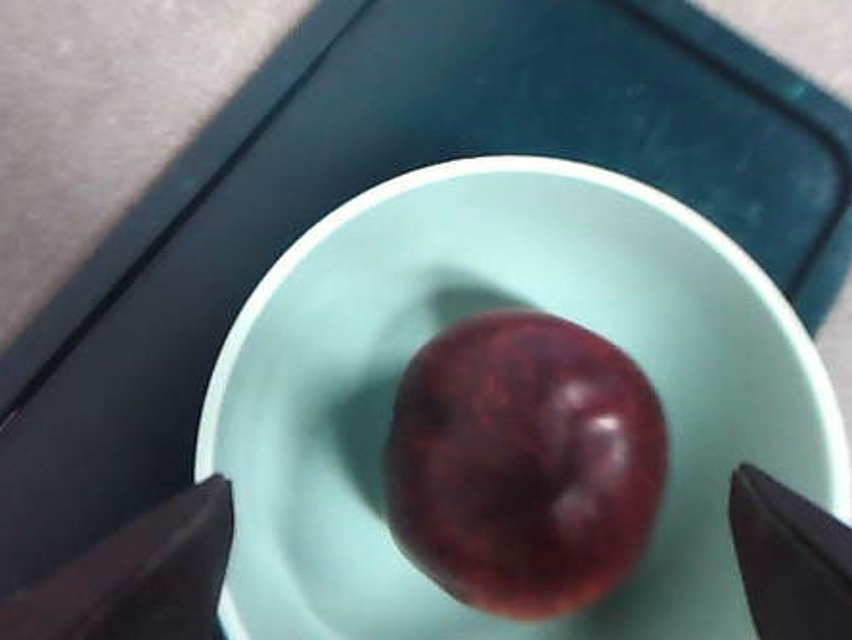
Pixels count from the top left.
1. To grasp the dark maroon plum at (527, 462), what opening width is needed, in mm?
56 millimeters
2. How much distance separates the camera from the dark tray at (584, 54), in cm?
25.7 centimeters
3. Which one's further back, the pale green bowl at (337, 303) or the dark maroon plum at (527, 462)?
the pale green bowl
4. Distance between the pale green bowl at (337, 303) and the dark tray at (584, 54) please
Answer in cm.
11.5 centimeters
